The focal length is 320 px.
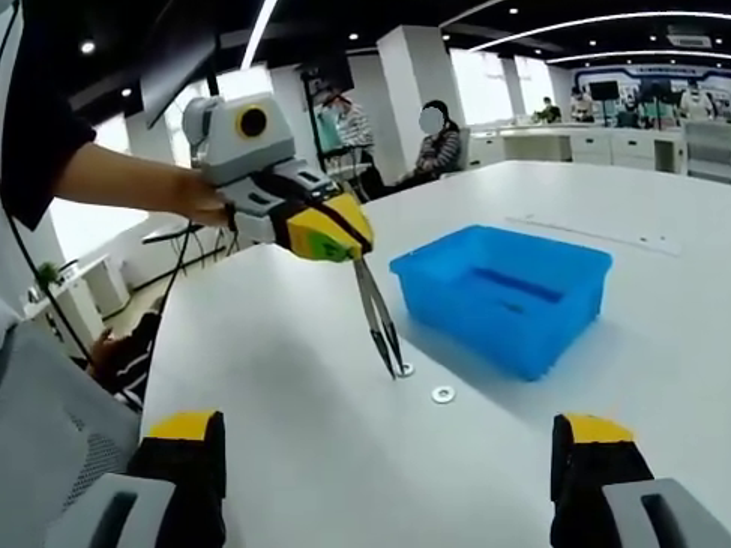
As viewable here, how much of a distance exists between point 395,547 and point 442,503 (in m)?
0.034

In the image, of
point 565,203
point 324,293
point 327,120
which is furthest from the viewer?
point 327,120

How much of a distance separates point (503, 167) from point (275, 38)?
397.0cm

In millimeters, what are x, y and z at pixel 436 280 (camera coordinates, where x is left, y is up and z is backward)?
(-54, -5, -240)

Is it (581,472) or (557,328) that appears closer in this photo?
(581,472)

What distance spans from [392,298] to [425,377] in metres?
0.133

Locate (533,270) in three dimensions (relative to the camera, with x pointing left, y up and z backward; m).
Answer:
(-0.162, 0.003, -0.276)

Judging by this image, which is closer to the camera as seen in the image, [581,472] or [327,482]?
[581,472]

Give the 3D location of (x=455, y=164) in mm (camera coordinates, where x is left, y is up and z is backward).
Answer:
(-658, 818, -2187)

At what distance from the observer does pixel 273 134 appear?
0.228 meters

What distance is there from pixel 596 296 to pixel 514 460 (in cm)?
14.1

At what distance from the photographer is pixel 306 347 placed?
0.969ft

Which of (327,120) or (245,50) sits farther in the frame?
(245,50)

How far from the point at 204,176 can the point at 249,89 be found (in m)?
4.601

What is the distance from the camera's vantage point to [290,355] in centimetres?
28.9

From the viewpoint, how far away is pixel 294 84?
3.974m

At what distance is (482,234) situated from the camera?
0.325m

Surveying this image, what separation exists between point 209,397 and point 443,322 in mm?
224

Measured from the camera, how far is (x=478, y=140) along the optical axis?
305.2 cm

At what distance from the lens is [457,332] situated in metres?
0.244

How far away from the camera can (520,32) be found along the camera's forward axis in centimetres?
373.2

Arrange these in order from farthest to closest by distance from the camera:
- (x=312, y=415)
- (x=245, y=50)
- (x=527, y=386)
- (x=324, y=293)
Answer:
(x=245, y=50) → (x=324, y=293) → (x=312, y=415) → (x=527, y=386)

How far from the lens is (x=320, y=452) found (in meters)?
0.178
